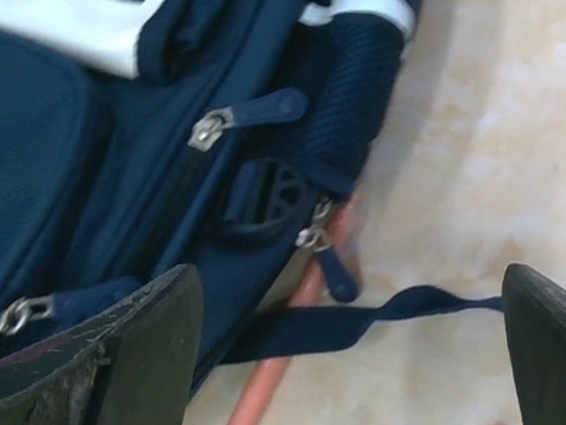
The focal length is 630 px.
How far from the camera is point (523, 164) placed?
27.0 centimetres

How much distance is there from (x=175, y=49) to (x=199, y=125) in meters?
0.034

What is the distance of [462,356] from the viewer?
261 millimetres

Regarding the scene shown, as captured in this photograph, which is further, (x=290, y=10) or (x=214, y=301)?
(x=290, y=10)

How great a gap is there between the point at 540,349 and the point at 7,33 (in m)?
0.231

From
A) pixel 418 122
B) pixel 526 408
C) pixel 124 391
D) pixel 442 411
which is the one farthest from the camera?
pixel 418 122

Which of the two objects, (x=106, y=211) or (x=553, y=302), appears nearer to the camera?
(x=553, y=302)

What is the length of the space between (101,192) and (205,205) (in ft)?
0.122

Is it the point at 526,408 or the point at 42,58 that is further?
the point at 42,58

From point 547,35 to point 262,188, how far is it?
0.157 metres

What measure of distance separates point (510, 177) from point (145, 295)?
0.650ft

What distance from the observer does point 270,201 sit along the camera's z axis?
9.18 inches

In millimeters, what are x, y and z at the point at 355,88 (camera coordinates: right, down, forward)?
(29, -49, 244)

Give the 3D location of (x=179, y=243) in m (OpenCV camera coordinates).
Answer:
(-0.037, 0.011, 0.239)

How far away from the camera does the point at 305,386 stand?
286 millimetres

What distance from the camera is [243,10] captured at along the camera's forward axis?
0.263 m

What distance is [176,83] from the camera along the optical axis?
0.836 feet

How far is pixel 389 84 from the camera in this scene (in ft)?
0.829

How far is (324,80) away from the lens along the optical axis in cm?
25.1

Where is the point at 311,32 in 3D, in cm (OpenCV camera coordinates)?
(1.3, -7.9, 27.3)

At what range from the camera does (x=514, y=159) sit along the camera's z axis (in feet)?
0.891

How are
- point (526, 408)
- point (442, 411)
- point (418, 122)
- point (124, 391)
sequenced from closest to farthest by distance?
point (124, 391)
point (526, 408)
point (442, 411)
point (418, 122)

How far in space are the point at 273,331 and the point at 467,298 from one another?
0.087 meters
